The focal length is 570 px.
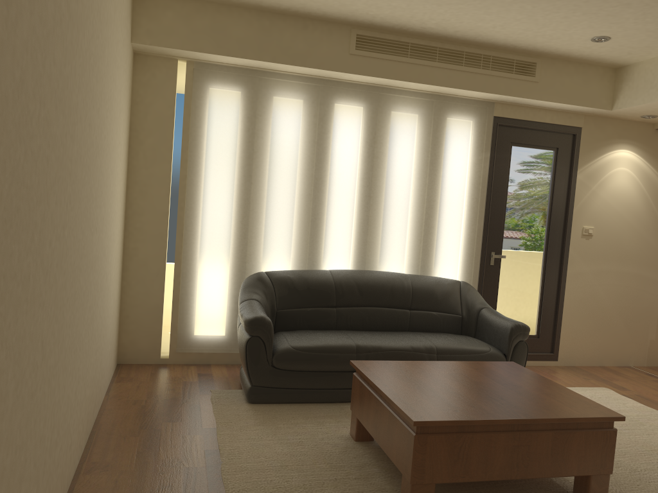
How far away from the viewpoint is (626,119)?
19.2ft

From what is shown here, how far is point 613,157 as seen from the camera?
5.90m

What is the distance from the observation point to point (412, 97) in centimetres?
528

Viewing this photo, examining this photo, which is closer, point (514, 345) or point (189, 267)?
point (514, 345)

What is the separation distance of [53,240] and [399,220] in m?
3.68

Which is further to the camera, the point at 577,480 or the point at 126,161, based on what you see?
the point at 126,161

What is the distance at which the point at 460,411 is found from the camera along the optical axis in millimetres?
2844

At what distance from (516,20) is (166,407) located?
3.87 metres

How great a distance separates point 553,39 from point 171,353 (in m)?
4.20

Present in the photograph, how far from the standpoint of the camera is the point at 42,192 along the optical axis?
1885 millimetres

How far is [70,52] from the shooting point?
86.2 inches

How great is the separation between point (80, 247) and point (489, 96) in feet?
13.1

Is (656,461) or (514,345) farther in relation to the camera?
(514,345)

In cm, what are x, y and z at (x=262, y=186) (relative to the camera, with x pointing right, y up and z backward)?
(-58, 53, -500)

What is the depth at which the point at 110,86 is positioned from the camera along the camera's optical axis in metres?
3.40

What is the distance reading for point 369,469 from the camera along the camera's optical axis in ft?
10.5

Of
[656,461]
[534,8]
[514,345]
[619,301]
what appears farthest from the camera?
[619,301]

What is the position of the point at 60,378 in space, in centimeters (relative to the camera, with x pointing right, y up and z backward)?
(-112, -55, -237)

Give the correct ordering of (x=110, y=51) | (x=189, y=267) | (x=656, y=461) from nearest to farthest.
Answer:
1. (x=110, y=51)
2. (x=656, y=461)
3. (x=189, y=267)

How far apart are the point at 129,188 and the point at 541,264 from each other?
160 inches

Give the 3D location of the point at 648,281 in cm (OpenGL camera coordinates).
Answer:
(344, -38, -614)

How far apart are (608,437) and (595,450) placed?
0.10 meters

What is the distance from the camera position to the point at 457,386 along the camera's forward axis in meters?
3.28
